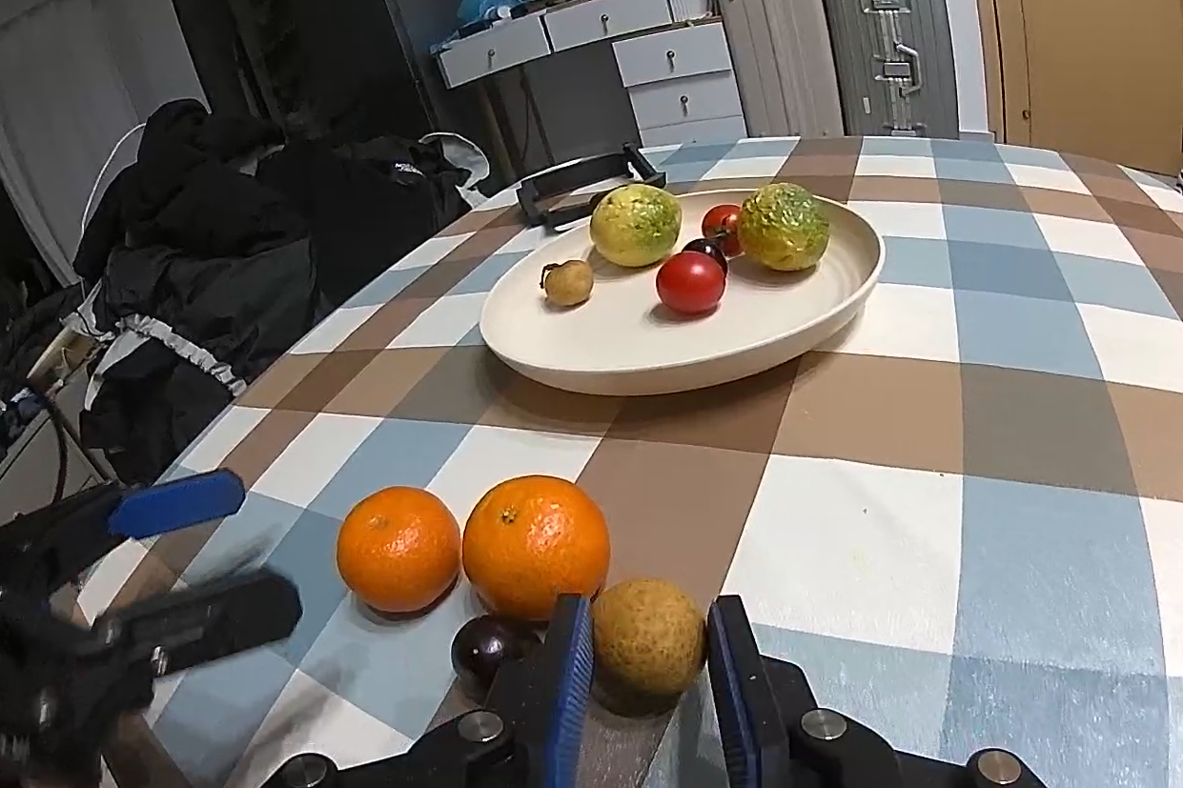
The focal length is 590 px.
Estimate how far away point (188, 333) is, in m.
0.582
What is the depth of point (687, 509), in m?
0.196
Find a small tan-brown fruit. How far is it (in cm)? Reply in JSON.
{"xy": [649, 646], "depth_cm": 12.3}
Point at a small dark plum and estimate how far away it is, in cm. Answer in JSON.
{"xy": [487, 651], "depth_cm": 14.6}
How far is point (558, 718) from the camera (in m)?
0.080
